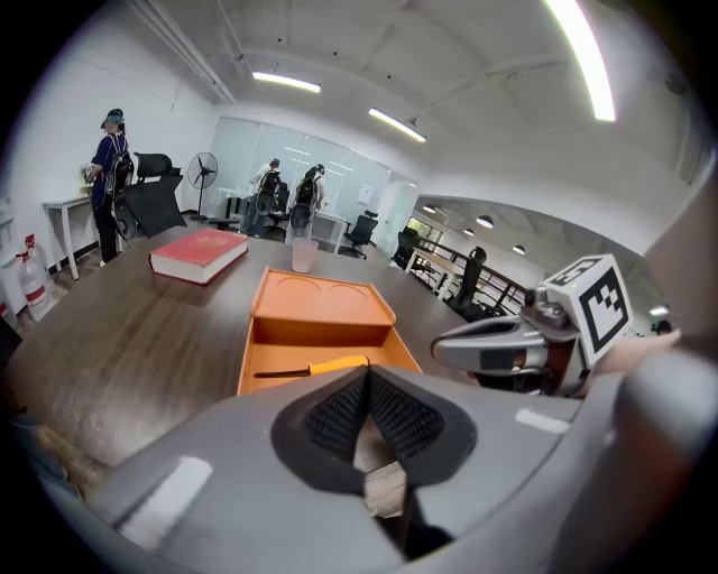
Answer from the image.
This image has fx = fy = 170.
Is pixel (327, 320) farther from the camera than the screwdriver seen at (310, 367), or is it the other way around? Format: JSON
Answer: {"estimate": "pixel (327, 320)"}
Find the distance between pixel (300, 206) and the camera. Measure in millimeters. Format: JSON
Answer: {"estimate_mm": 2603}
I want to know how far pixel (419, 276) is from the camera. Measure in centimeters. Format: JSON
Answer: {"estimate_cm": 379.2}
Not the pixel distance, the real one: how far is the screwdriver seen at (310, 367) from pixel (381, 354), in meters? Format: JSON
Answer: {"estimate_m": 0.142}
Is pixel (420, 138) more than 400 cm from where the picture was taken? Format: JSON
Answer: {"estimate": false}
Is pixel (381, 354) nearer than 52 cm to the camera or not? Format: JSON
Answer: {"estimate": true}
